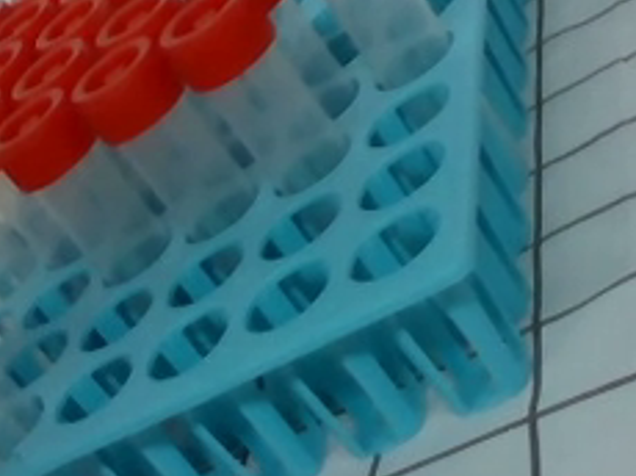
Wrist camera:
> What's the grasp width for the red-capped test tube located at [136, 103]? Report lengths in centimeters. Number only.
2.3
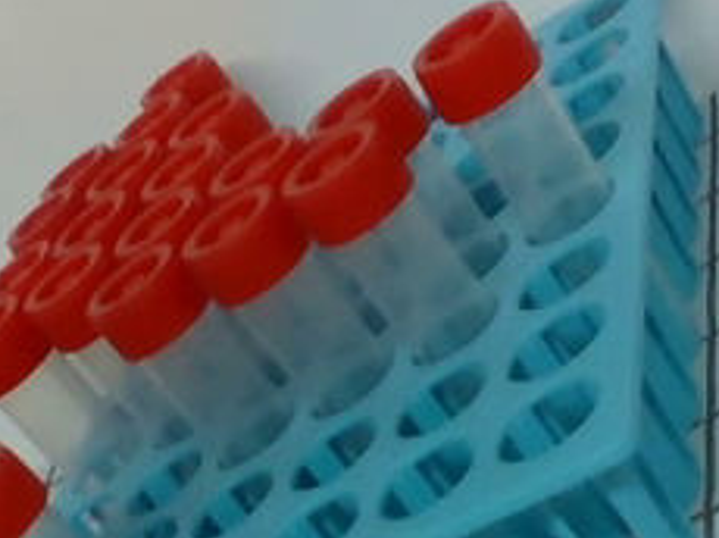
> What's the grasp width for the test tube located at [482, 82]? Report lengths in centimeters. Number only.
2.2
